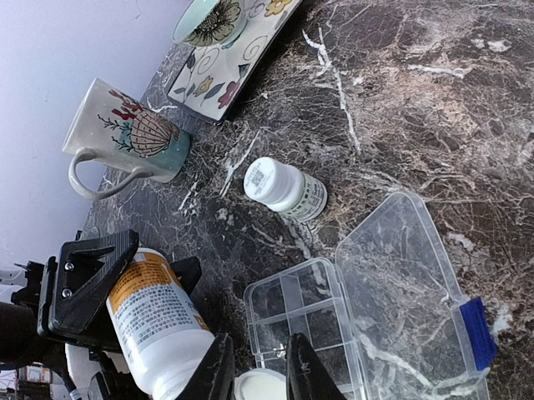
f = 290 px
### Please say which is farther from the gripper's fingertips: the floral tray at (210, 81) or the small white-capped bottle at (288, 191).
the floral tray

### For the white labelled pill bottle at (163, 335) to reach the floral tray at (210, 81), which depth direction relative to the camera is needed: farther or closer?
farther

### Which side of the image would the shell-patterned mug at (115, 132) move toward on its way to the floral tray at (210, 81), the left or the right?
right

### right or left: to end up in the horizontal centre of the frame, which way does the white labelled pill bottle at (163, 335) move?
right

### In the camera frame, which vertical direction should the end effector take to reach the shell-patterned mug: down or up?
up

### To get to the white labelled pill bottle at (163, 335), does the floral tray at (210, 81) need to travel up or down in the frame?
down

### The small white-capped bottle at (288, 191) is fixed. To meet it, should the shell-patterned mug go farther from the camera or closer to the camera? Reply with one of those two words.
closer

